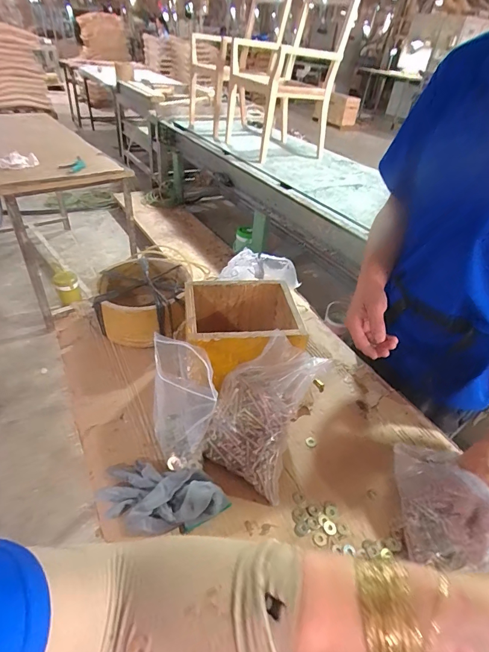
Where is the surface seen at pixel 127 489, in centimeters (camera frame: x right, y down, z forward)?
(-17.8, 24.9, 56.3)

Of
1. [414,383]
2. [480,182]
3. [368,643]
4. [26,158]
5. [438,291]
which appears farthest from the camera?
[26,158]

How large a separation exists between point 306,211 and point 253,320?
1622mm

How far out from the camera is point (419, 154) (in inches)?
28.20

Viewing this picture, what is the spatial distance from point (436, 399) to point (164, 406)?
0.536 metres

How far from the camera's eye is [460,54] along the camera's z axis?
0.610 metres

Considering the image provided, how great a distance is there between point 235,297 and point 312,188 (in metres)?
1.848

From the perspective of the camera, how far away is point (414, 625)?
214mm

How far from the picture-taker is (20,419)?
1655 mm

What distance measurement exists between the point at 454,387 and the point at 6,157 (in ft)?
6.723

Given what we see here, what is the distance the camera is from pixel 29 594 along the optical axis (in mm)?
200

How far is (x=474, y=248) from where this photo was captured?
582 mm

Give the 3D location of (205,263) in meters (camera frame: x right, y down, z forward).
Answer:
(-0.288, -0.467, 2.738)

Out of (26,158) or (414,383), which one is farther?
(26,158)

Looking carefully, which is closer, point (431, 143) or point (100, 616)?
point (100, 616)

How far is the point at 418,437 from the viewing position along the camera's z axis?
70.4 cm

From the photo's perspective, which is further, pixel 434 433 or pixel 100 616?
pixel 434 433

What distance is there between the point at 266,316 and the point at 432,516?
467mm

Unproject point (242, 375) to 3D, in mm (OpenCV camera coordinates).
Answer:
(-4, 87, 643)

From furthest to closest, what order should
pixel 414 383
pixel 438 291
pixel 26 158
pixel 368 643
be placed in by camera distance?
1. pixel 26 158
2. pixel 414 383
3. pixel 438 291
4. pixel 368 643

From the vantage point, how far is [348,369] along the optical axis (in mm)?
843

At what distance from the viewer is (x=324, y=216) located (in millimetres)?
2113

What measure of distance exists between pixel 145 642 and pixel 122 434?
0.473m
